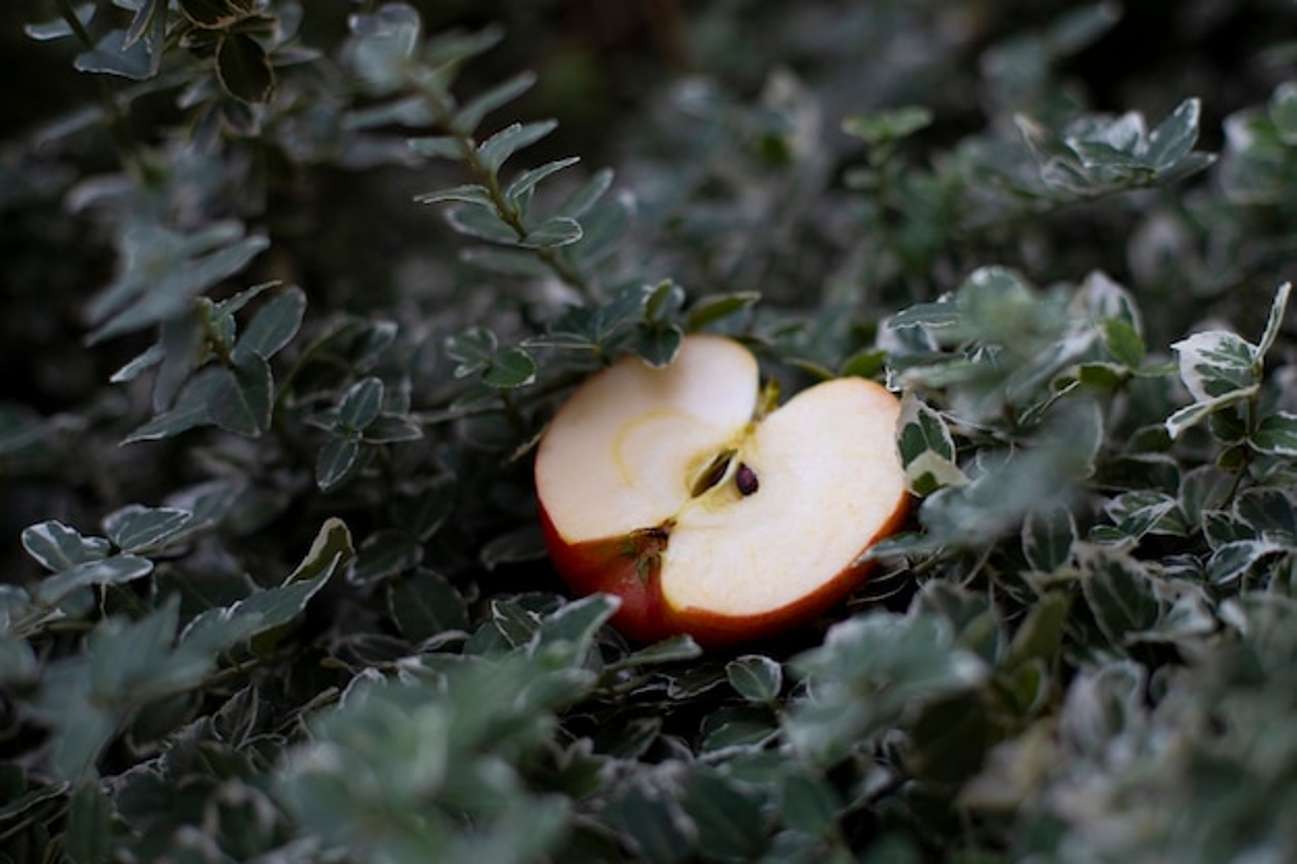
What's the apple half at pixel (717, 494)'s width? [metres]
It measures about 0.072 metres.

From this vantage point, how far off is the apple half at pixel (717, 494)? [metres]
About 0.385 metres from the camera.

